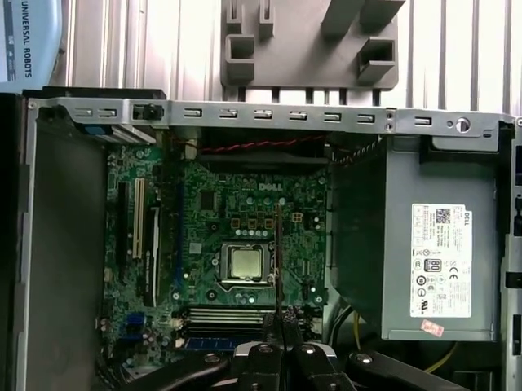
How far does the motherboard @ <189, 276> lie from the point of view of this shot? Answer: 35.6 cm
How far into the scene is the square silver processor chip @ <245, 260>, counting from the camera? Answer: 35.3 cm
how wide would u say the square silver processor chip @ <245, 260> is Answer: 3.4 cm
